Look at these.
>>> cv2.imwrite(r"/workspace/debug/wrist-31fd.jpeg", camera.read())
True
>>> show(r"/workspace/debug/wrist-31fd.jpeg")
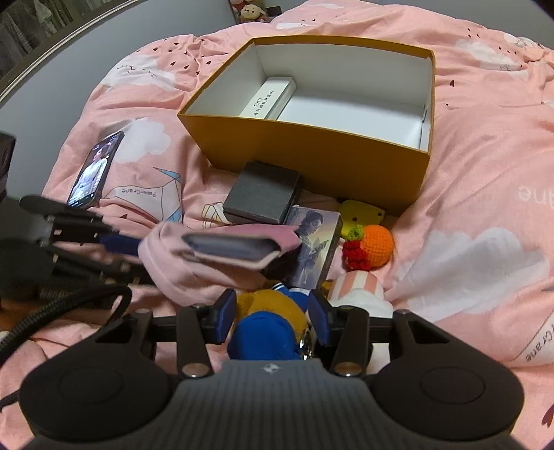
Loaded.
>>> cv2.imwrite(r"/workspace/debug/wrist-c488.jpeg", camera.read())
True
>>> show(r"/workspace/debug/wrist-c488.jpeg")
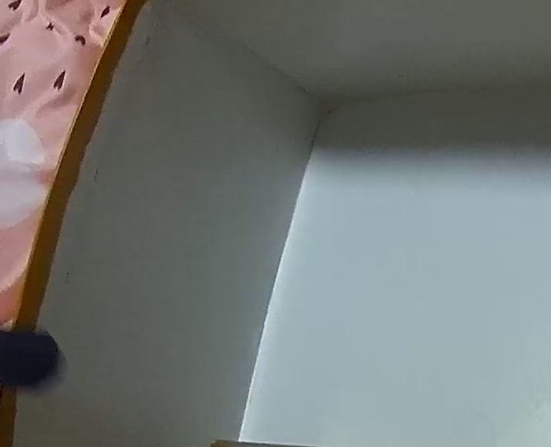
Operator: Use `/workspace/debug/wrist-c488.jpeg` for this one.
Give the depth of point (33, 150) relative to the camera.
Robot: Relative to the camera, point (33, 150) sits at a depth of 16.8 in.
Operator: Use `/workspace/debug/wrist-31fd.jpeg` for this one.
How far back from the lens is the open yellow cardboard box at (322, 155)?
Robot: The open yellow cardboard box at (322, 155) lies at roughly 9.9 in from the camera.
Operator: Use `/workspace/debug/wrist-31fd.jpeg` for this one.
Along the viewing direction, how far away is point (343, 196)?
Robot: The range from the camera to point (343, 196) is 11.8 in.
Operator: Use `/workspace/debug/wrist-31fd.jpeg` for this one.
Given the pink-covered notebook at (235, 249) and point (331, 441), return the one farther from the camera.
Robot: Of the pink-covered notebook at (235, 249) and point (331, 441), the more distant from the viewpoint is the pink-covered notebook at (235, 249).
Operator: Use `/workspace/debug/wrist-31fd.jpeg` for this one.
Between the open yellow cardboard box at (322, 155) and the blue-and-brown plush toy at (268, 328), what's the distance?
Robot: From the open yellow cardboard box at (322, 155) to the blue-and-brown plush toy at (268, 328) it is 7.1 in.
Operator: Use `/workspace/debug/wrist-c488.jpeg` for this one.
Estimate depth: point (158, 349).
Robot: Point (158, 349) sits 9.1 in from the camera.
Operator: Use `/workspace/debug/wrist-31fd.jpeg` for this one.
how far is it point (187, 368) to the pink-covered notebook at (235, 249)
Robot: Going straight from point (187, 368) to the pink-covered notebook at (235, 249) covers 5.4 in.
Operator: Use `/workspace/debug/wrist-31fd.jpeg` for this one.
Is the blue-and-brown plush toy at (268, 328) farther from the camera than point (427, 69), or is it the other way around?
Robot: For the blue-and-brown plush toy at (268, 328) versus point (427, 69), the deeper object is point (427, 69).
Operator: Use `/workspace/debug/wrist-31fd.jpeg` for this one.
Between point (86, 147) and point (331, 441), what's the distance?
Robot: The distance of point (86, 147) from point (331, 441) is about 19.2 in.
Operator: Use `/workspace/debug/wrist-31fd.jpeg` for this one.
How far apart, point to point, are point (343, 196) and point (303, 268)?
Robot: Between point (343, 196) and point (303, 268), the distance is 4.3 in.
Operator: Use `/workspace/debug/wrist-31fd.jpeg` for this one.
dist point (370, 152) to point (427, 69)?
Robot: In the real scene, point (370, 152) and point (427, 69) are separated by 8.4 in, point to point.
